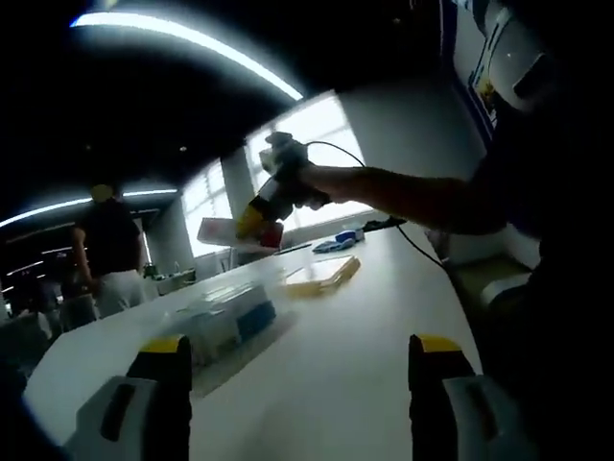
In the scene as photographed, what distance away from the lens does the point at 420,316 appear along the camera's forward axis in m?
0.188

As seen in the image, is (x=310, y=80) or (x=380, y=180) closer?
(x=380, y=180)

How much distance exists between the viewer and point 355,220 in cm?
231.5

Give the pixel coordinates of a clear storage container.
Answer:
[231, 317]

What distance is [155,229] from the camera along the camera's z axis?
15.518ft

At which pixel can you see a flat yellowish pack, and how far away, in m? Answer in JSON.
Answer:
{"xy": [326, 274], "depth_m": 0.437}

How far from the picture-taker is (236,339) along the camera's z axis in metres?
0.231

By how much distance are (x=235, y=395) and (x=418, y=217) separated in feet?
1.095

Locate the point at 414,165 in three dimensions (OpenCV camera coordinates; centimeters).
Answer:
(121.2, -83.7, 185.1)

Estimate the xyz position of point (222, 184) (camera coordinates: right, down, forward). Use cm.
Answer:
(-143.1, -101.1, 325.3)

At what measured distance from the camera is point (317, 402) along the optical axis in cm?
11.5

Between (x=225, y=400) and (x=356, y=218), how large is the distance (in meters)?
2.321

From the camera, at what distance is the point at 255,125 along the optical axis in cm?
270.7

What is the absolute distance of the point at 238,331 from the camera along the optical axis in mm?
237

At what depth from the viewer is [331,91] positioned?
2104mm

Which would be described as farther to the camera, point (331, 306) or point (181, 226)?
point (181, 226)

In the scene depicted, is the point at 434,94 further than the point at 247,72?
No

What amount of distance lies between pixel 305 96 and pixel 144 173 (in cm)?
323.6

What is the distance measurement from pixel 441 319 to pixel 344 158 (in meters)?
2.374
